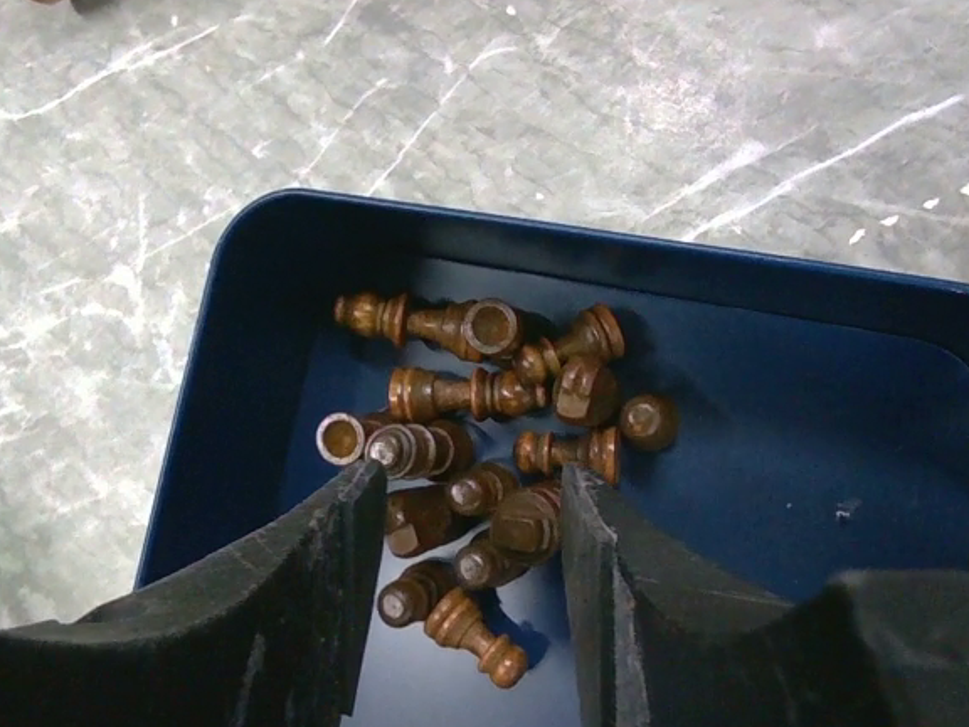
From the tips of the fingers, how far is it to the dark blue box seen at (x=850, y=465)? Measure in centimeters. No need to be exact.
I'd put it at 10 centimeters.

